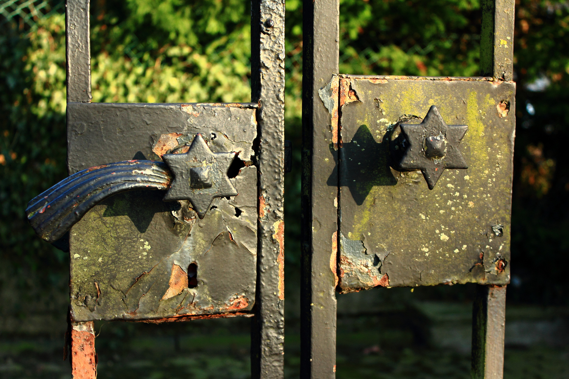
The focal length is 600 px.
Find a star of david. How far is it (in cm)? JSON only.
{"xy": [200, 175], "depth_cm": 40.3}
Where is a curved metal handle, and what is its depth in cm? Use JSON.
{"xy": [130, 176], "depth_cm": 39.7}
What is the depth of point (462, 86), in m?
0.465
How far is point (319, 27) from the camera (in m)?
0.438
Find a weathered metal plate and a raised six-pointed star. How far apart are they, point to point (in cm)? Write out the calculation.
Weathered metal plate: at (156, 229), depth ≈ 43.0 cm
Raised six-pointed star: at (433, 146), depth ≈ 42.2 cm
Difference across the image ≈ 20.6 cm
Depth difference = 43.0 - 42.2 = 0.8 cm
Total distance = √(difference across the image² + depth difference²) = √(20.6² + 0.8²) = 20.6 cm
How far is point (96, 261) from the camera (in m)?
0.426
